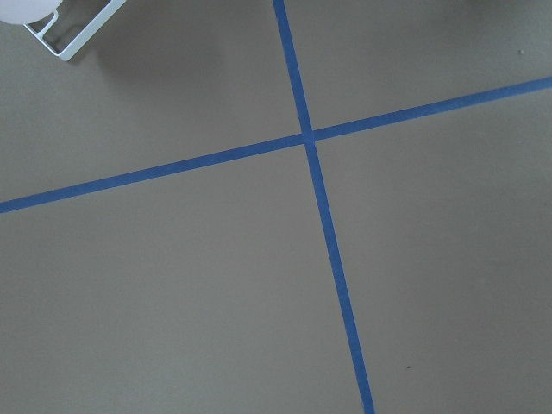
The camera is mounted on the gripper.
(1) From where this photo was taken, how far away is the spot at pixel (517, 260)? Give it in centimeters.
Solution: 36.8 centimeters
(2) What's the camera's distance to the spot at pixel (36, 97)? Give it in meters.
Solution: 0.372 meters
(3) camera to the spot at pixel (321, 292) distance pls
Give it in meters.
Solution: 0.371 meters
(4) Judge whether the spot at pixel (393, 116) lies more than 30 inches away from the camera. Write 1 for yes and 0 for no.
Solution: 0
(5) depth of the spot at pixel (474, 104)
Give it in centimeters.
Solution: 36.5 centimeters
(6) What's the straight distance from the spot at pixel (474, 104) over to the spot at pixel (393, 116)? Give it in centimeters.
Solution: 7.4 centimeters
